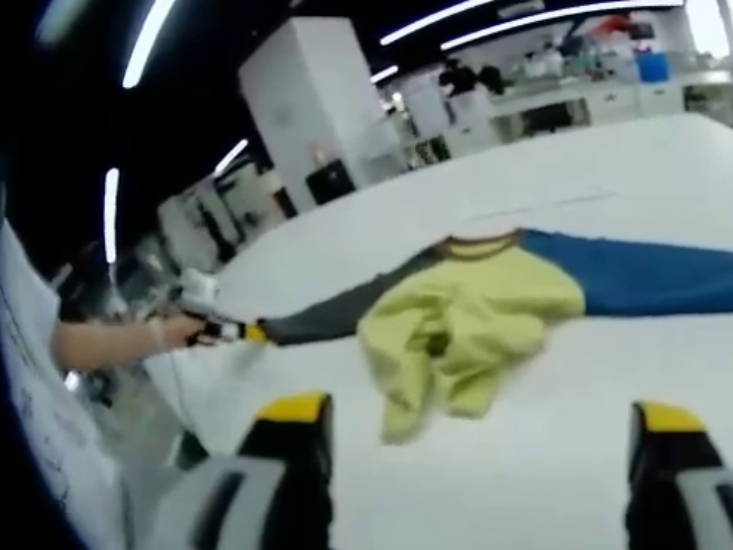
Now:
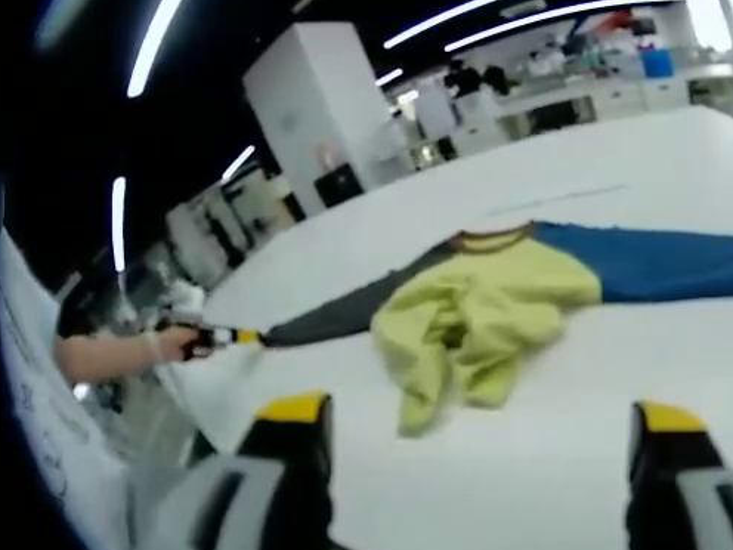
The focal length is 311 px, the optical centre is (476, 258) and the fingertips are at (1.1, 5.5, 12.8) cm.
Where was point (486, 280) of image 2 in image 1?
[471, 289]
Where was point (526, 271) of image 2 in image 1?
[512, 281]
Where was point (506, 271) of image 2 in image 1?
[491, 280]
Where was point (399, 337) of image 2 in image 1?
[383, 344]
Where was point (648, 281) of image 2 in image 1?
[633, 294]
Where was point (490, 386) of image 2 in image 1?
[472, 396]
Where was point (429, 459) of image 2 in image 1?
[414, 465]
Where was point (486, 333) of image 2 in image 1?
[469, 343]
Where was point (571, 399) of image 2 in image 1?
[552, 411]
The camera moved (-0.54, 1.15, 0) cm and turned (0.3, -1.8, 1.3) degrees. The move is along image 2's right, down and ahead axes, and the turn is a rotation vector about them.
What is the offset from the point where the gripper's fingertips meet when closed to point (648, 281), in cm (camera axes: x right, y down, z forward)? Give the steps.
Match in image 1: (633, 294)
Lens distortion: significant, but it mostly cancels in the depth
With the camera's turn undone = (633, 294) rotated by (-0.3, 1.8, -1.3) degrees = (646, 293)
Shift in y = 293 - 281 = 12 px
Pixels from centre = 293 - 258 = 35 px
Depth = (focal length × move down - pixels from centre × move ahead) / shift = (311 × 1.15 - 35 × 0) / 12 = (357.65 - 0) / 12 = 357.65 / 12 = 29.8 cm
Right of the camera ≈ 18.5 cm
Down from the camera ≈ 2.5 cm
Offset = (right, down, depth) - fingertips = (18.5, 2.5, 29.8) - (1.1, 5.5, 12.8) = (17.4, -3.0, 17.0) cm
Between the fingers? no
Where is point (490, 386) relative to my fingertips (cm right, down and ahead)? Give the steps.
Match in image 1: (472, 396)
Lens distortion: too large to triangulate
Depth ≈ 26.3 cm
Right of the camera ≈ 1.3 cm
Down from the camera ≈ 11.6 cm
Offset = (right, down, depth) - fingertips = (1.3, 11.6, 26.3) - (1.1, 5.5, 12.8) = (0.2, 6.1, 13.5) cm
Between the fingers? no
